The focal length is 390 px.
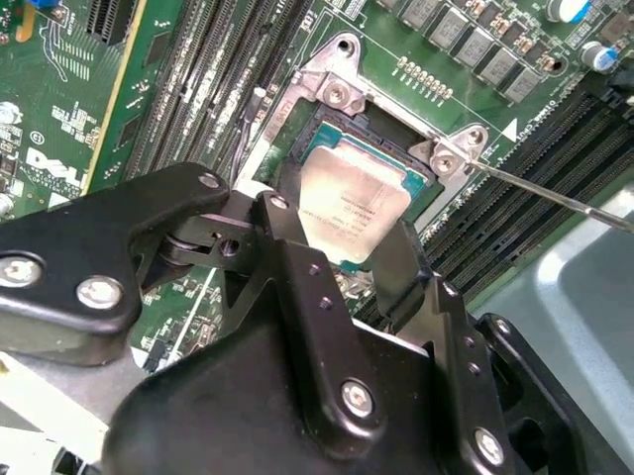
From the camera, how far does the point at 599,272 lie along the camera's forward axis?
0.485 feet

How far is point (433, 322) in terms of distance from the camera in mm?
104

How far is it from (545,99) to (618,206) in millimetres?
57

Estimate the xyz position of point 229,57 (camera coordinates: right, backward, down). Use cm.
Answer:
(-2.8, -12.6, -5.7)

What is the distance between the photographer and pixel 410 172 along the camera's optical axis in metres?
0.144

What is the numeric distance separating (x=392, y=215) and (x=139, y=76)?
0.314ft

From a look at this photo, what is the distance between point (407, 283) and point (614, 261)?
3.30 inches

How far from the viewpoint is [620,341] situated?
13.0 centimetres

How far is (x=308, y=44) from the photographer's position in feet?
0.406

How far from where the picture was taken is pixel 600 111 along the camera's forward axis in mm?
130

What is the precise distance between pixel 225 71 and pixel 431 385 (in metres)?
0.111

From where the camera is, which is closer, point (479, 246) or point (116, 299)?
point (116, 299)

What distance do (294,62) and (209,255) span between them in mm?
69

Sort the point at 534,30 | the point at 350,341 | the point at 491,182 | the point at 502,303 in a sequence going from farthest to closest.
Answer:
the point at 502,303 → the point at 491,182 → the point at 534,30 → the point at 350,341

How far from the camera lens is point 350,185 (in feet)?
0.463

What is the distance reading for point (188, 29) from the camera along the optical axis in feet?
0.396

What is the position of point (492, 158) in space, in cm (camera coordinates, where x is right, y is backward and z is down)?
(6.5, -14.4, -2.8)

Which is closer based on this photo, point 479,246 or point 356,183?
point 356,183

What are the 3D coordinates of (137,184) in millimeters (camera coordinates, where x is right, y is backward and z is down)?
(-40, -89, -12)

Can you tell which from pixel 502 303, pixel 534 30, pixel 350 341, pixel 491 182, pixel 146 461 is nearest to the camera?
pixel 146 461

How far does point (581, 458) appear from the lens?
80 mm

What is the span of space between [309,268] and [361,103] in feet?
0.236
